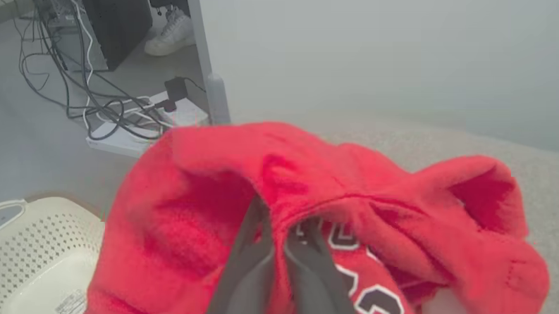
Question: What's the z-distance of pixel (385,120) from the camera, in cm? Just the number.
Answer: 38.4

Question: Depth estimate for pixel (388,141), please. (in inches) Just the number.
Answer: 13.4

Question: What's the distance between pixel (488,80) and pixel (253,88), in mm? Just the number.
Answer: 430

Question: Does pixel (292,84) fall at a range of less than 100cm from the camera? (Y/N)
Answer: Y.

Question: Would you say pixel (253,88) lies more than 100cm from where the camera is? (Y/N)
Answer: N.

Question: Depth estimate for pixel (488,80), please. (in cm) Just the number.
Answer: 54.0

